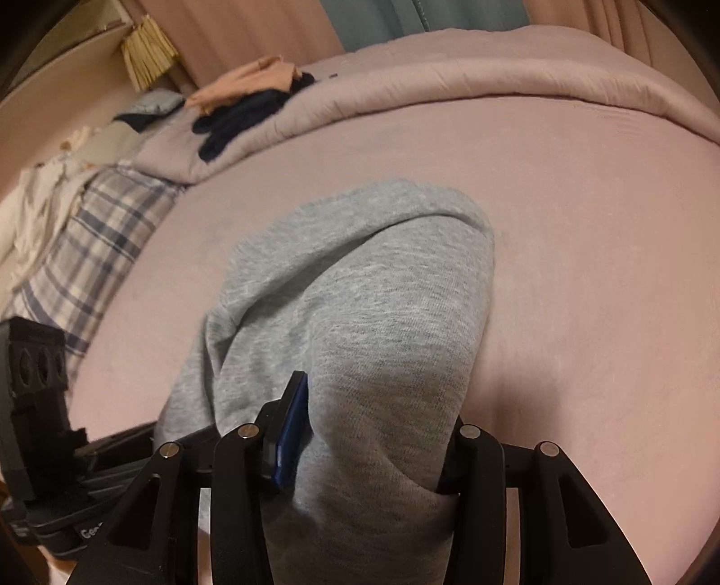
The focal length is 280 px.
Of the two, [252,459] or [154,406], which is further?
[154,406]

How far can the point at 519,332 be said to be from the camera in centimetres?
14.2

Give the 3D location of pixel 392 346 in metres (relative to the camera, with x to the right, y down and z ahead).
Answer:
(0.010, 0.012, 0.086)

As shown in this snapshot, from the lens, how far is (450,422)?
0.243 feet

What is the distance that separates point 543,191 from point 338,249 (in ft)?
0.667

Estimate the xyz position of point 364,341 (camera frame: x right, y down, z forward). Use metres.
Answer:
(0.002, 0.011, 0.091)

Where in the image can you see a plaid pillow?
[90, 243]

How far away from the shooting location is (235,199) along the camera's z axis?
43.3 cm

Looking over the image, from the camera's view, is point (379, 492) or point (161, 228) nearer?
point (379, 492)

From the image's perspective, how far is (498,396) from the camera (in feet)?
0.423

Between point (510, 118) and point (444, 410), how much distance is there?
407mm

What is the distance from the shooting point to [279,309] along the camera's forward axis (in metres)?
0.137

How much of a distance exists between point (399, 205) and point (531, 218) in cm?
12.6

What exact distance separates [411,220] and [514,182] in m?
0.163

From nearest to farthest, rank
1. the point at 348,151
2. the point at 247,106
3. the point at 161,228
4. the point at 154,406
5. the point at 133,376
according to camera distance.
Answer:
1. the point at 154,406
2. the point at 133,376
3. the point at 348,151
4. the point at 247,106
5. the point at 161,228

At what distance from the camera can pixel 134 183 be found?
1.825 ft

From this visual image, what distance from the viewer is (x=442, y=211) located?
5.51 inches

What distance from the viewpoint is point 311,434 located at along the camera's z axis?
0.081 metres
